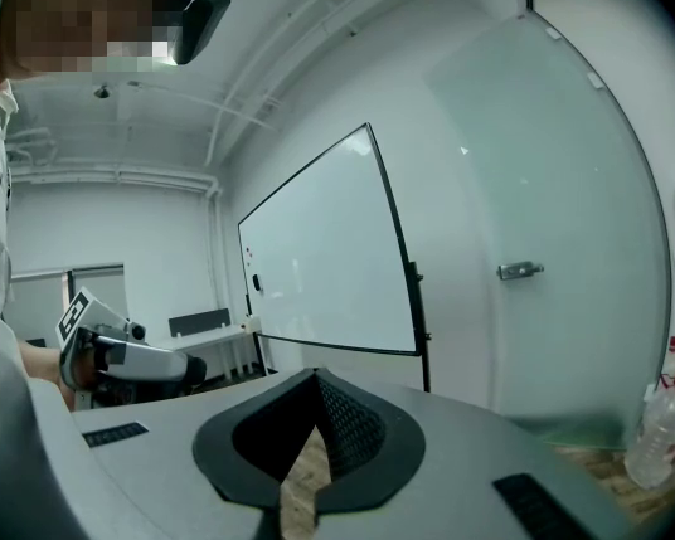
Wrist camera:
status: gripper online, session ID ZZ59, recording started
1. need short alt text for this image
Wide-angle wrist-camera view of a white office room with a whiteboard and a glass door.
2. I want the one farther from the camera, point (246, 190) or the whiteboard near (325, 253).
Point (246, 190)
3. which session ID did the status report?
ZZ59
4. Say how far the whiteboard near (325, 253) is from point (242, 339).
Approx. 2.41 meters
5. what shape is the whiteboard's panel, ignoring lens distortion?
rectangular
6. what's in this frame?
A fisheye view of a white room with a whiteboard on a stand, a frosted glass door, a plastic bottle at the right edge, and a person partly visible at the left by a handheld device.
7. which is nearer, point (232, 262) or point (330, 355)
Point (330, 355)
